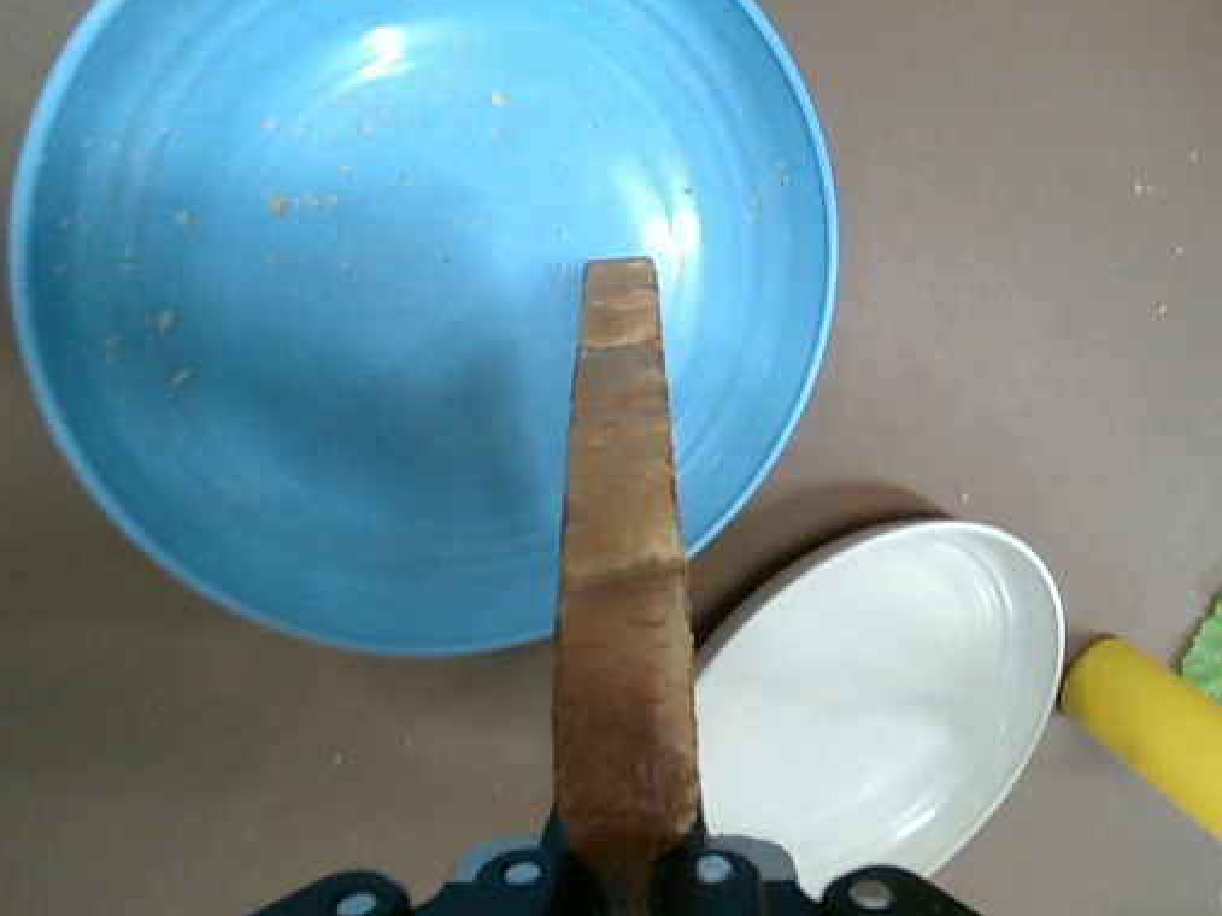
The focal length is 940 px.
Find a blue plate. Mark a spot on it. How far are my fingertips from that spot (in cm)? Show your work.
Where the fingertips would meet: at (633, 799), depth ≈ 16.4 cm
Blue plate: at (343, 133), depth ≈ 21.2 cm
Ahead = object depth - fingertip depth = 21.2 - 16.4 = 4.8 cm
Right of the fingertips ≈ -6.9 cm
Down from the fingertips ≈ -13.4 cm
Total distance = √(ahead² + right² + down²) = √(4.8² + (-6.9)² + (-13.4)²) = 15.8 cm
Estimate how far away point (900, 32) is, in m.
0.282
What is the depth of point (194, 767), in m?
0.271
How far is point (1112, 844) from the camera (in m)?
0.560
